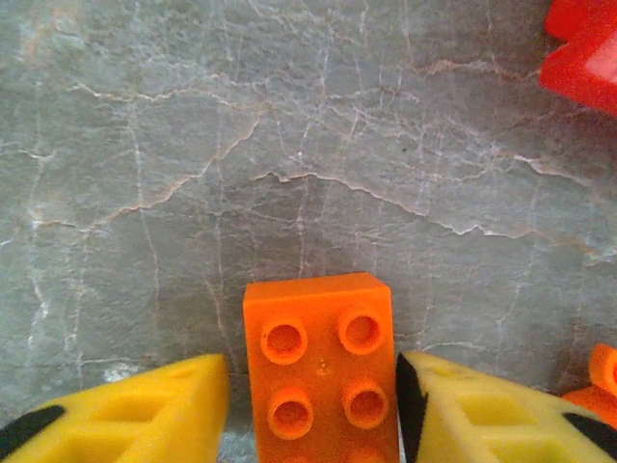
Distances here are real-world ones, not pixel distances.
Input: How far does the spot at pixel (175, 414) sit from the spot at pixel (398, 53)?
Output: 9.5 centimeters.
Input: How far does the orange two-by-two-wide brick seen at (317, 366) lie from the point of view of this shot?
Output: 8.1 centimeters.
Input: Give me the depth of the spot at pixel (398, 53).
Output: 9.7 centimeters.
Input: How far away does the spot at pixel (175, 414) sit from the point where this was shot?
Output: 6.4 centimeters.
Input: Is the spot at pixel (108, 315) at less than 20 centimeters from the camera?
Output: Yes.
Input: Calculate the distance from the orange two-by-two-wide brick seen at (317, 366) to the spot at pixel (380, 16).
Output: 8.6 centimeters.
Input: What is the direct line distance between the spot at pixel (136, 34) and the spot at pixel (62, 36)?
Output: 1.7 centimeters.
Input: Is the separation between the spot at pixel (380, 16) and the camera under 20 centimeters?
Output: Yes.
